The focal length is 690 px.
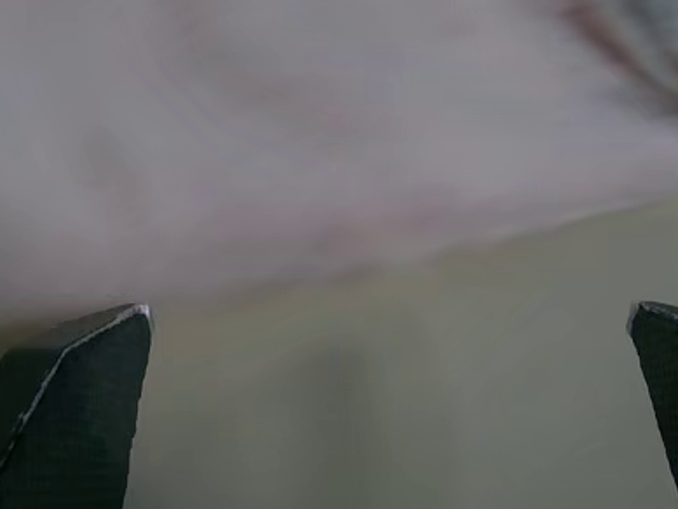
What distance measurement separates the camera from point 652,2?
0.255 meters

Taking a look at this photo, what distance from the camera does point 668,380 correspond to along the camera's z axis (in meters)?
0.090

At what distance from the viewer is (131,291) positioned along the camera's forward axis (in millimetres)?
103

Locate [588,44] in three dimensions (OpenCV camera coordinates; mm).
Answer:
(85, -72, 236)

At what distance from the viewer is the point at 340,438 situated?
0.116 m

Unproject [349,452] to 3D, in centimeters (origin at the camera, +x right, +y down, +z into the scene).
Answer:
(0.2, 3.3, 11.6)

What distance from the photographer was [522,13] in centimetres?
23.0

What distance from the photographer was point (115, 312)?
3.46 inches

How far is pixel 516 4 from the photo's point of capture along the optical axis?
23.2cm

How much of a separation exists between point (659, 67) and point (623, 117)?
1.71 inches

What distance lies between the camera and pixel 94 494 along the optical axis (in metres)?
0.076

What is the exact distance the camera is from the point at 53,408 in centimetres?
6.7

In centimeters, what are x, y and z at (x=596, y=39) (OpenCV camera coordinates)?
(8.9, -7.5, 24.0)
